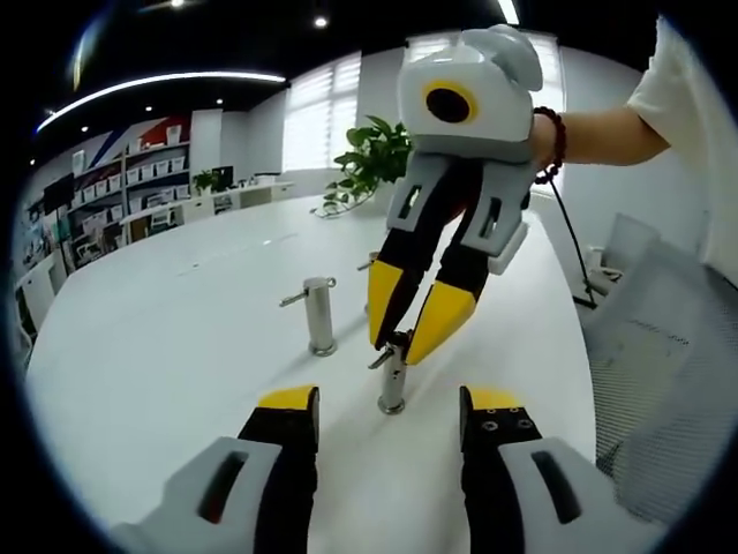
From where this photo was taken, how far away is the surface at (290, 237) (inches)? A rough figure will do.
20 inches

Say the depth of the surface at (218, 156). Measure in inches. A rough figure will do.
143 inches

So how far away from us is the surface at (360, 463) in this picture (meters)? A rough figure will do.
0.11 meters

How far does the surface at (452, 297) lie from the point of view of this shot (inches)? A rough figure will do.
5 inches

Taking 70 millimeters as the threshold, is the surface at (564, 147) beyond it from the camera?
Yes

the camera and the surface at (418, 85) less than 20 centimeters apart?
Yes

